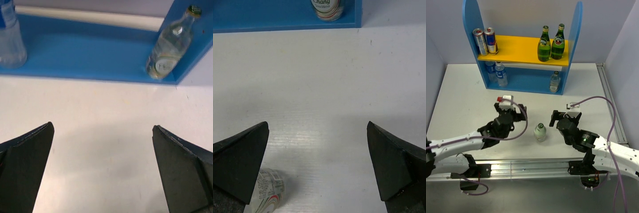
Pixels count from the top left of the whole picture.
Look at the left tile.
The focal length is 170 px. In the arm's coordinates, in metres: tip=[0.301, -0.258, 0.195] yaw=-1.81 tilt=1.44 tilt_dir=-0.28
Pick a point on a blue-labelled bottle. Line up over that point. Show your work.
Blue-labelled bottle: at (4, 31)
Going straight down, the gripper lands at: (80, 171)
Error right in the picture ≈ -0.156 m
Error up in the picture ≈ 0.193 m
Picture right, in the arm's axes = (cos(yaw), sin(yaw)) = (cos(-1.81), sin(-1.81)) = (-0.237, -0.972)
Picture up, in the arm's axes = (-sin(yaw), cos(yaw)) = (0.972, -0.237)
Move = error right × picture right + error up × picture up = -0.156 × (-0.237, -0.972) + 0.193 × (0.972, -0.237) = (0.225, 0.106) m
Target = tip + move = (0.301, -0.258) + (0.225, 0.106) = (0.526, -0.152) m
Distance to move = √(0.225² + 0.106²) = 0.249 m
Lined up already (within 0.02 m)? 0.249 ≥ 0.02, so no
